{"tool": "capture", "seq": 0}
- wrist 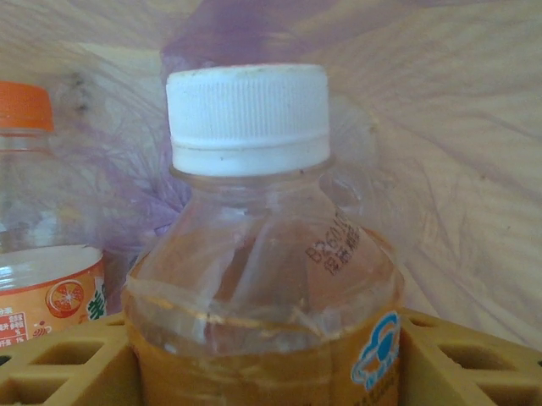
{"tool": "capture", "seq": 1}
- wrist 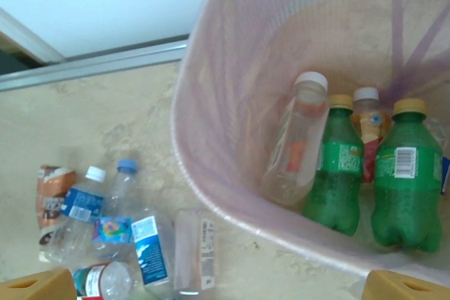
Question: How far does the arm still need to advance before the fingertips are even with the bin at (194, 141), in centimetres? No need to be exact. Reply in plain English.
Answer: Approximately 12 cm.

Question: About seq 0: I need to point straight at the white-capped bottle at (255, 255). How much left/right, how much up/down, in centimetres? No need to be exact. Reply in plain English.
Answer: Adjust 0 cm to the left and 3 cm up.

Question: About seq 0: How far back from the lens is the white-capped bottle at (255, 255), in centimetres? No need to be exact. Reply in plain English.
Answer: Approximately 7 cm.

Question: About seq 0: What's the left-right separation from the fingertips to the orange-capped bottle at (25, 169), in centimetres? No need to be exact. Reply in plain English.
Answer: It comes to 10 cm to the left.

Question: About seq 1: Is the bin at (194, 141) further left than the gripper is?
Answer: Yep.

